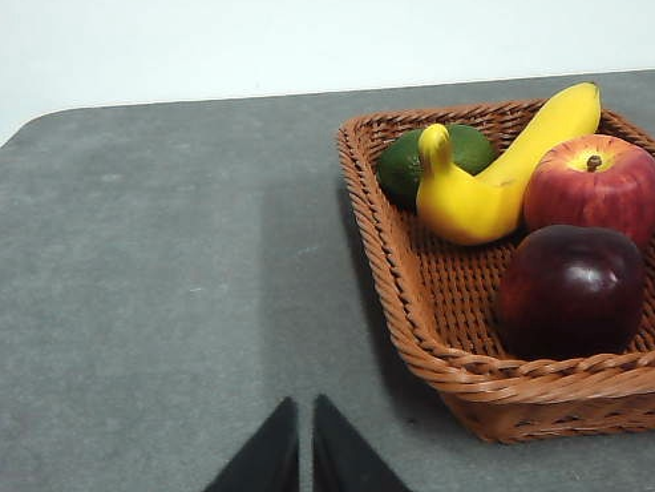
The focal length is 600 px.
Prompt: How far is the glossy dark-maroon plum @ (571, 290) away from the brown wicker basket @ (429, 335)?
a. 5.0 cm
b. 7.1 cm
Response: b.

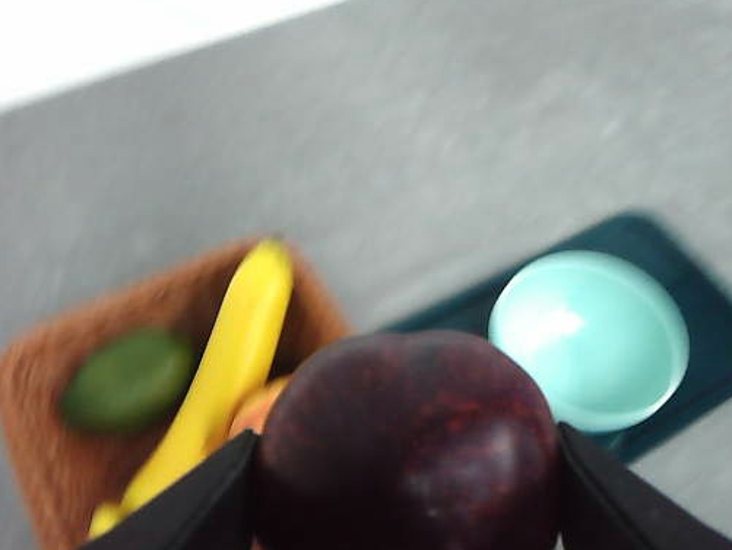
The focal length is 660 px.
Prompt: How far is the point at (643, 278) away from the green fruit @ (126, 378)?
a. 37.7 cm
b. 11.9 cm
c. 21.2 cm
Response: a.

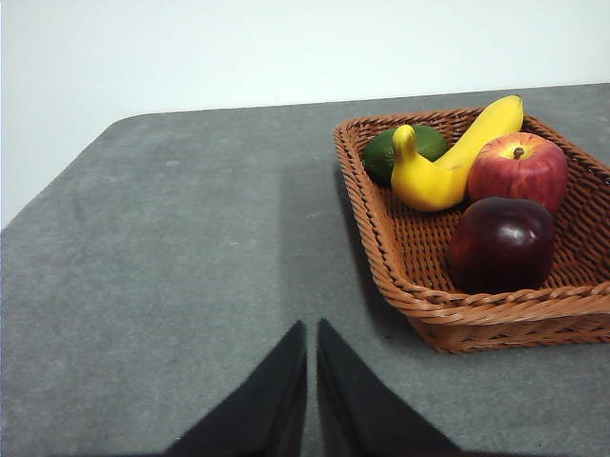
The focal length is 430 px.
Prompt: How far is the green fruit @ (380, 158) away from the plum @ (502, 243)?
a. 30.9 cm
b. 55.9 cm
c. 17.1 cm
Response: c.

